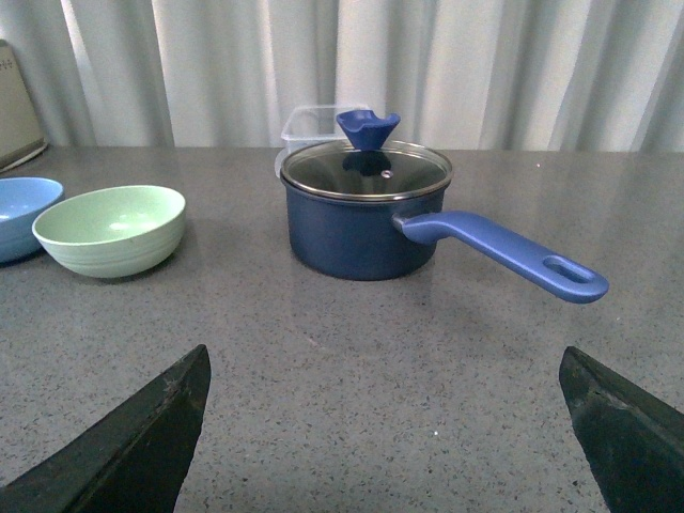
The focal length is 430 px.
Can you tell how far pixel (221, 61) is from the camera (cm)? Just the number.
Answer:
74.7
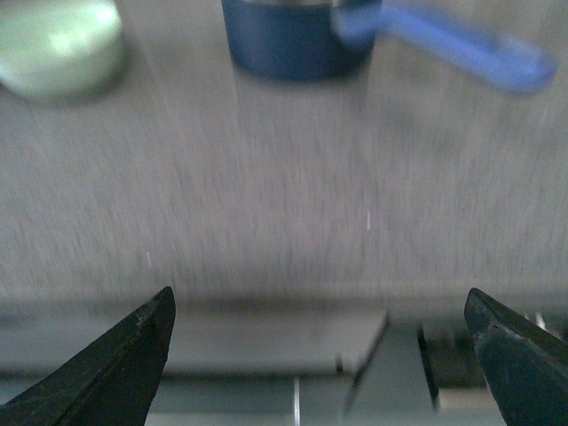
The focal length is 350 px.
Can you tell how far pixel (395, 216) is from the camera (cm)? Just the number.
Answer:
25.1
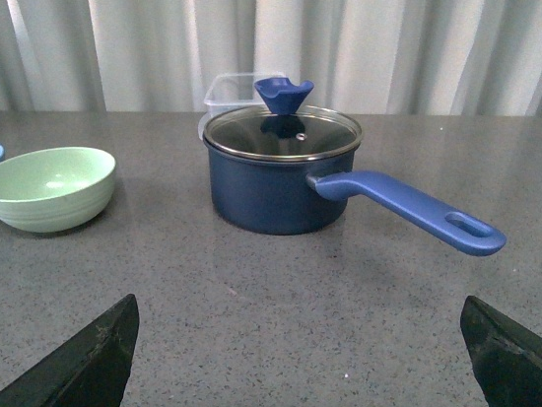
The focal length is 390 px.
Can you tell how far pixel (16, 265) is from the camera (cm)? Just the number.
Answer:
35.8
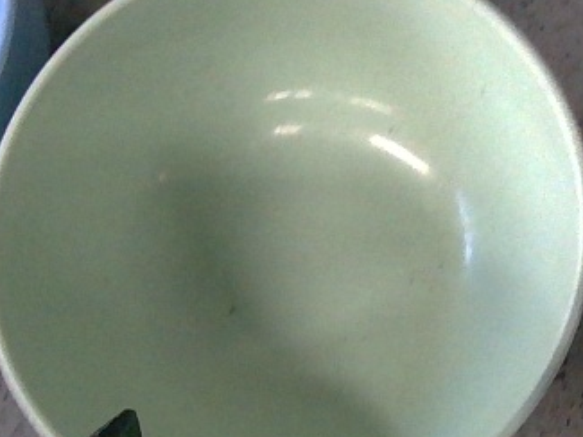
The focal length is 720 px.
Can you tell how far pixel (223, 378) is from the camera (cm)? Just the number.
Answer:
20.1
